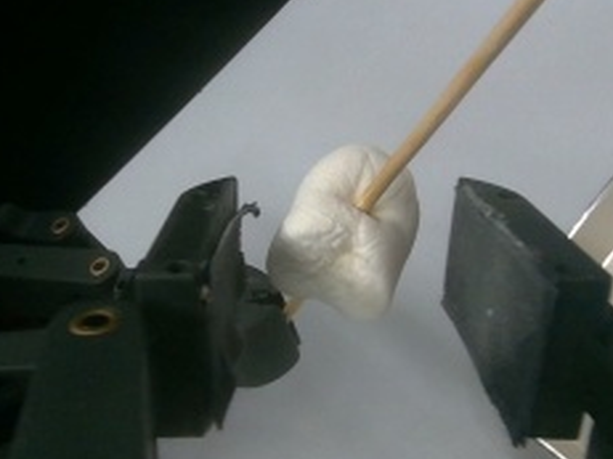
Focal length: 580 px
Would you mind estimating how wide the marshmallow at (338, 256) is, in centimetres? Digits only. 2.5
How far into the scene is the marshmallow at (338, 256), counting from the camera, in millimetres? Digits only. 109
